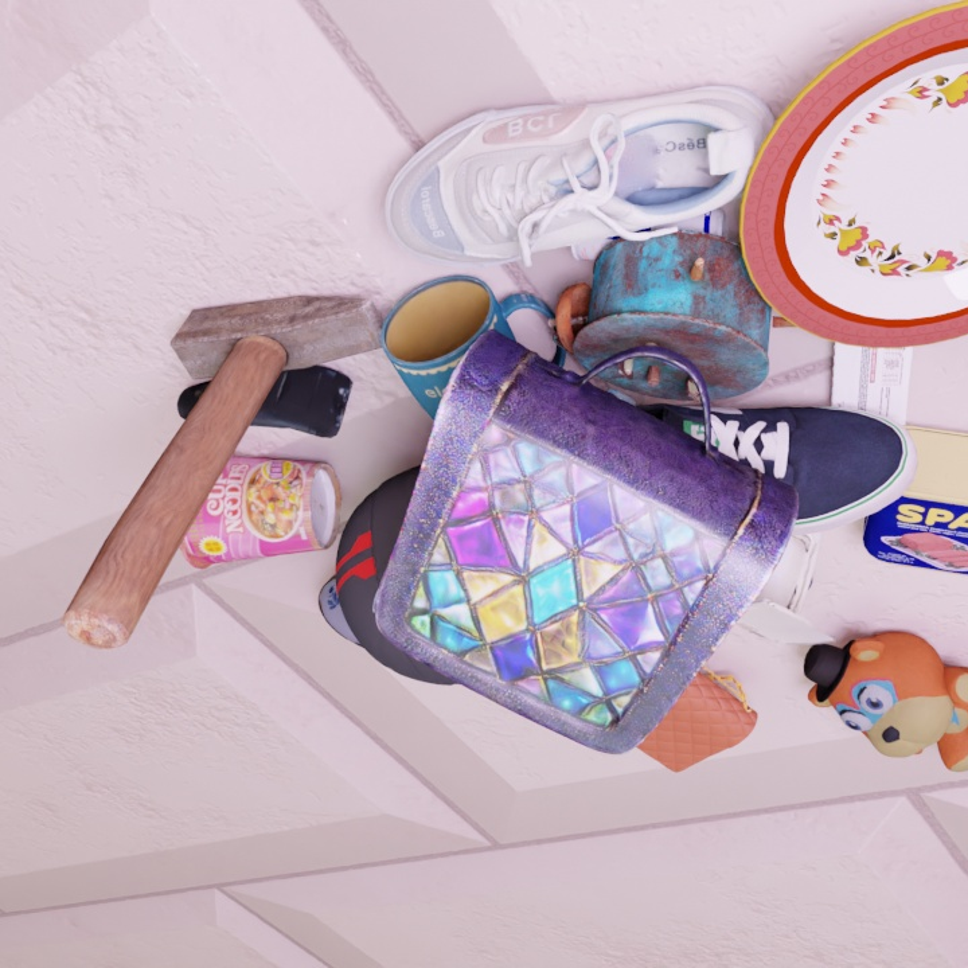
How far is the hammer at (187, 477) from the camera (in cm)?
79.3
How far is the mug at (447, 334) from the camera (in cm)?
84.4
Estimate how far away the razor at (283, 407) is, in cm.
94.2
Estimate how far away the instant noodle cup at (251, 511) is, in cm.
99.7
